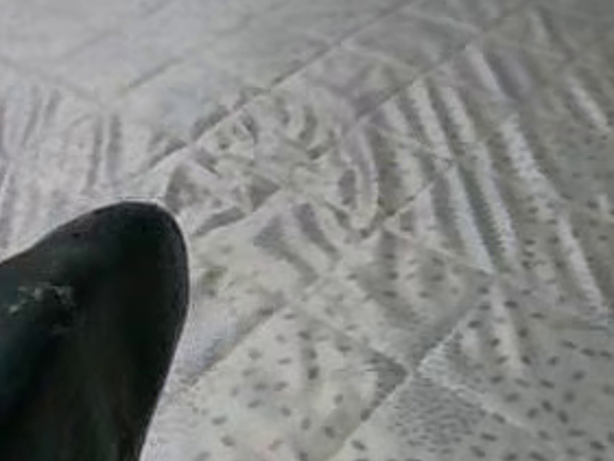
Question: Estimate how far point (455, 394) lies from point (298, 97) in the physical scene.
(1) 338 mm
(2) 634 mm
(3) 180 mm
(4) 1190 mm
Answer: 1

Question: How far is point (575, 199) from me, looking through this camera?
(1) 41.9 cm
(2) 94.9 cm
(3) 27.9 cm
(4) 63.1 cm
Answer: 4

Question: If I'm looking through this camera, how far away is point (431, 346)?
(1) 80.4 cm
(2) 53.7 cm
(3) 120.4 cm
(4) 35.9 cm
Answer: 2

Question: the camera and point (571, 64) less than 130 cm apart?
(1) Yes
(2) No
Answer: 1

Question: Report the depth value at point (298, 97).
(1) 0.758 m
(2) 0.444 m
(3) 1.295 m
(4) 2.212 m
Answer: 1

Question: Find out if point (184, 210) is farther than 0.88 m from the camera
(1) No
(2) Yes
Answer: 1

